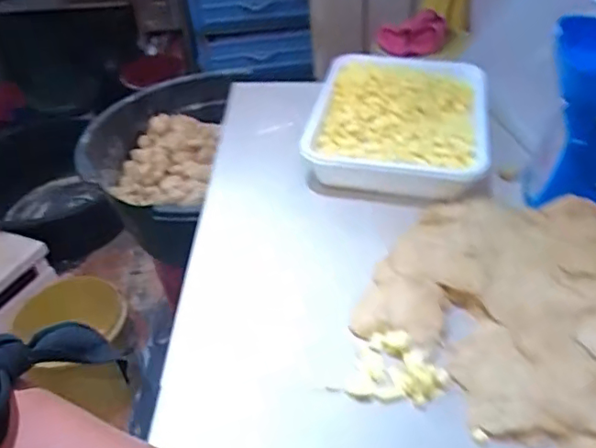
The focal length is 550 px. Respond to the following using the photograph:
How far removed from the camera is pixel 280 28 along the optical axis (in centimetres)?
230.1

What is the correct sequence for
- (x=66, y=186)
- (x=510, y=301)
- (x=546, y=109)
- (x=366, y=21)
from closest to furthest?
(x=510, y=301) → (x=546, y=109) → (x=366, y=21) → (x=66, y=186)

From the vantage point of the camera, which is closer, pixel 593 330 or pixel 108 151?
pixel 593 330

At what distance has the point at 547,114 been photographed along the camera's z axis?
0.755 m

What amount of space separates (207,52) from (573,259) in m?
1.972

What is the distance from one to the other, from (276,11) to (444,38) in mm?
1019

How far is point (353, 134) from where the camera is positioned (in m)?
0.776

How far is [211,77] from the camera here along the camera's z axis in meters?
1.465

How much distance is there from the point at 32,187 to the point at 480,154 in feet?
7.493

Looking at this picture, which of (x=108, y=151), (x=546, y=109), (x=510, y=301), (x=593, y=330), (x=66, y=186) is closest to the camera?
(x=593, y=330)

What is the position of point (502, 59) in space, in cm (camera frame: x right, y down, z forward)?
(30.7, -24.7, 82.5)

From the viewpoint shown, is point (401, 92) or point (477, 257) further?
point (401, 92)

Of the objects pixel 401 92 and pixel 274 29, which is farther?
pixel 274 29

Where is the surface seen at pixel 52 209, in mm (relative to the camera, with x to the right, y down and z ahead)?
(-1105, -64, 2480)

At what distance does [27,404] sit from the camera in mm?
332

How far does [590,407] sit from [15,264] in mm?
1922

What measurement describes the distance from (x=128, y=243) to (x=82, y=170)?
1.002m

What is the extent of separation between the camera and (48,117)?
8.359 feet

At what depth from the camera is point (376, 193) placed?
0.712m

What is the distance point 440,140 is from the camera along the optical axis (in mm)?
758

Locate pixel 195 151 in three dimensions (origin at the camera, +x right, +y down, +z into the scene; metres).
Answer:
(-0.230, -0.162, 1.239)

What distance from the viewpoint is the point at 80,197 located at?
2.472m

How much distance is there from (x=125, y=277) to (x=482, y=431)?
178.8cm
